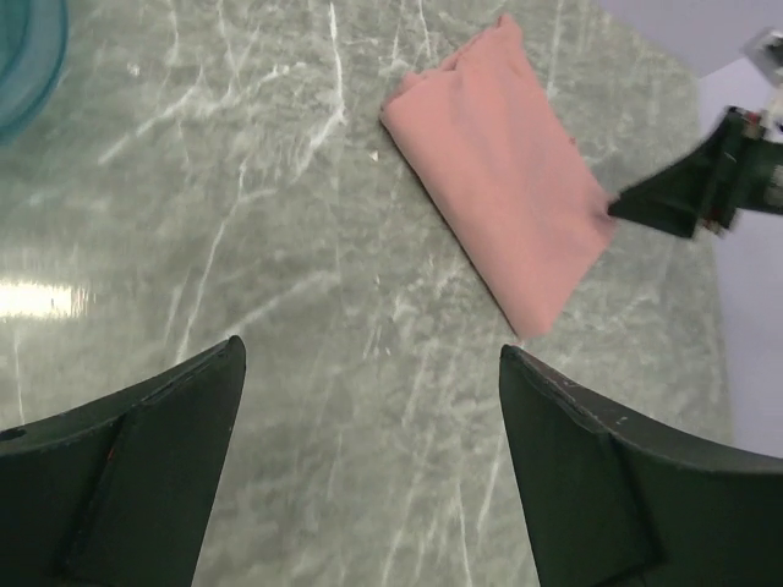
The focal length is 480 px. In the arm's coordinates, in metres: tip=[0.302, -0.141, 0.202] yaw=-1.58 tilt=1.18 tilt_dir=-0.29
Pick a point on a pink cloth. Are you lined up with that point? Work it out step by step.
Pink cloth: pixel (474, 125)
Where the gripper would land if it went straight down: (212, 373)
Error right in the image ≈ 0.187 m
Error up in the image ≈ 0.218 m
Image right, in the arm's axes = (cos(yaw), sin(yaw)) = (cos(-1.58), sin(-1.58)) = (-0.009, -1.000)
Image up, in the arm's axes = (-sin(yaw), cos(yaw)) = (1.000, -0.009)
Move = error right × image right + error up × image up = 0.187 × (-0.009, -1.000) + 0.218 × (1.000, -0.009) = (0.216, -0.189) m
Target = tip + move = (0.302, -0.141) + (0.216, -0.189) = (0.518, -0.330) m
Distance to move = √(0.216² + (-0.189)²) = 0.287 m
Lined up (within 0.02 m)? 0.287 ≥ 0.02, so no
